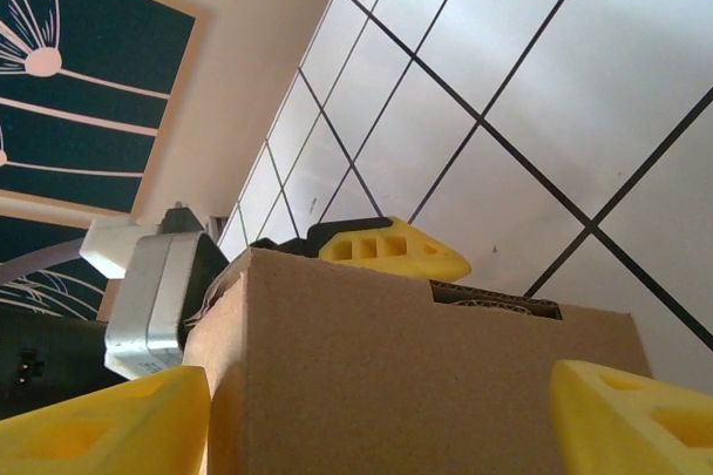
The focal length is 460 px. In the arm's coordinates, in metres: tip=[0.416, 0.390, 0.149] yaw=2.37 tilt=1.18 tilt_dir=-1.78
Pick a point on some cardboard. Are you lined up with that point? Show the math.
Cardboard: at (354, 385)
Spot straight below the gripper: (672, 400)
Gap right in the picture ≈ -0.016 m
Gap up in the picture ≈ 0.001 m
Picture right, in the arm's axes = (cos(yaw), sin(yaw)) = (cos(2.37), sin(2.37)) = (-0.717, 0.697)
Picture up, in the arm's axes = (-sin(yaw), cos(yaw)) = (-0.697, -0.717)
Move = gap right × picture right + gap up × picture up = -0.016 × (-0.717, 0.697) + 0.001 × (-0.697, -0.717) = (0.011, -0.012) m
Target = tip + move = (0.416, 0.390) + (0.011, -0.012) = (0.427, 0.378) m
Distance to move = √(0.011² + (-0.012)²) = 0.016 m
Lined up (within 0.02 m)? 0.016 < 0.02, so yes
